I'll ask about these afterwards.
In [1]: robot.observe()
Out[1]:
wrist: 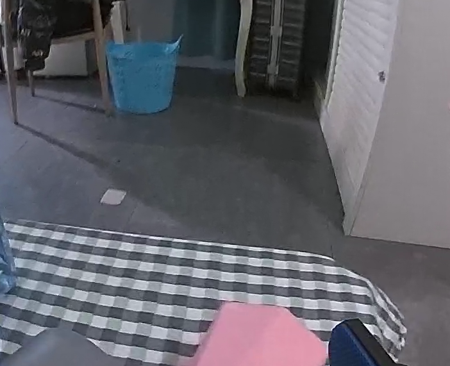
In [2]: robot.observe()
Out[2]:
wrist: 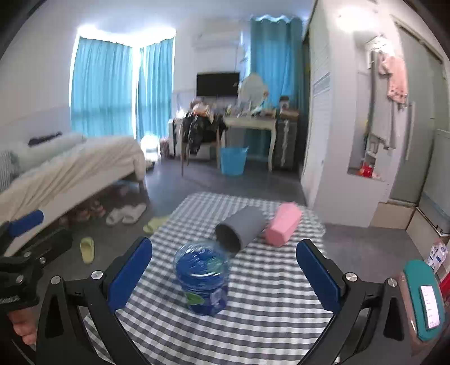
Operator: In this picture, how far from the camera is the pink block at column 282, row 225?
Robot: Around 1.2 ft.
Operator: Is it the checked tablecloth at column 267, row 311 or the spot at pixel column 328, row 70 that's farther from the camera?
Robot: The spot at pixel column 328, row 70 lies farther out.
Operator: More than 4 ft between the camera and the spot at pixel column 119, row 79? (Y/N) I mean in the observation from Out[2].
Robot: Y
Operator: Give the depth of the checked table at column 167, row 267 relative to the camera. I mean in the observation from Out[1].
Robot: Looks like 0.9 ft.
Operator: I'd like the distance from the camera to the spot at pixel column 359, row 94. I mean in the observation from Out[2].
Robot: It's about 2.8 ft away.
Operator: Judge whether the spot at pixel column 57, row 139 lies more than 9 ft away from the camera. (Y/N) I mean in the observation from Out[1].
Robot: N
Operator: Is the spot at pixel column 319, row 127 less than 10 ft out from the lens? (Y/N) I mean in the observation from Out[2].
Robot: Y
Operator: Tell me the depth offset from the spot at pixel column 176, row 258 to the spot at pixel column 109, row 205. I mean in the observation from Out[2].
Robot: The spot at pixel column 109, row 205 sits 4.0 ft further back.
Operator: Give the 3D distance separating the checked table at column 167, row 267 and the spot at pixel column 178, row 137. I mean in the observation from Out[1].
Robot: Estimated: 4.6 ft.
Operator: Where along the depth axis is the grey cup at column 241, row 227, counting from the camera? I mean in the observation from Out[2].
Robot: The grey cup at column 241, row 227 sits about 1.1 ft away.
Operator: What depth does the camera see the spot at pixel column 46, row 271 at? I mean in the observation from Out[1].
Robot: Depth: 0.9 ft.
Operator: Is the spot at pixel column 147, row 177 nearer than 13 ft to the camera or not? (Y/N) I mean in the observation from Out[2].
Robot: Y
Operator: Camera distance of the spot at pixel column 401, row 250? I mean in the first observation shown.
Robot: Roughly 3.8 ft from the viewpoint.
